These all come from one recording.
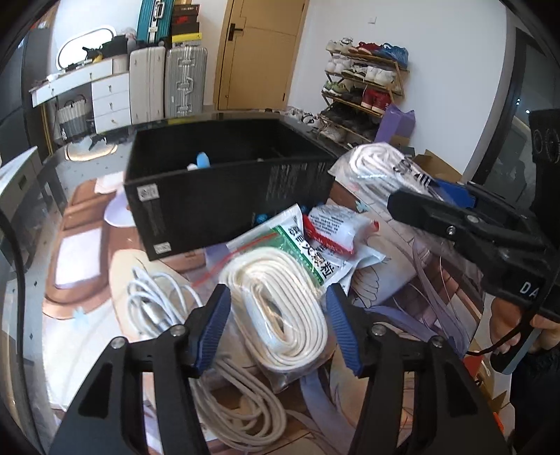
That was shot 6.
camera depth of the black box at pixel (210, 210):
15.0cm.
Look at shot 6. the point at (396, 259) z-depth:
20.6cm.
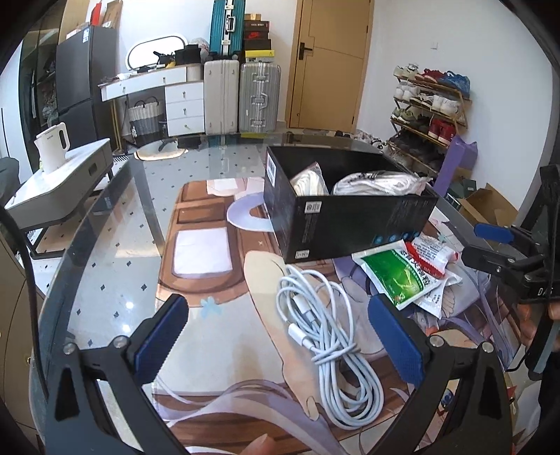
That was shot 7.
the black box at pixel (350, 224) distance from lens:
18.4cm.
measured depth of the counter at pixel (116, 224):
22.4cm.
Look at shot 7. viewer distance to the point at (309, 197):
15.5cm.
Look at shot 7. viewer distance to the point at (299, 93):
202.3cm.
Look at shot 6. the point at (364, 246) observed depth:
17.3cm.
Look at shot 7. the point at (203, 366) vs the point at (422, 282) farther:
The point at (422, 282).
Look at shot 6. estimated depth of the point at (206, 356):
7.0cm.
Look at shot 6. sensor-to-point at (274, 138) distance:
25.7cm.
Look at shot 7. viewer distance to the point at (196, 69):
130.8cm.
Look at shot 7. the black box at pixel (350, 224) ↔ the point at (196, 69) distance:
190.6cm.
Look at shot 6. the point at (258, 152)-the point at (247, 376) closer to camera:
The point at (247, 376).
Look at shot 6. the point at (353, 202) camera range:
27.0cm.
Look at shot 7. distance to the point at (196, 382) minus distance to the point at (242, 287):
-6.6cm.
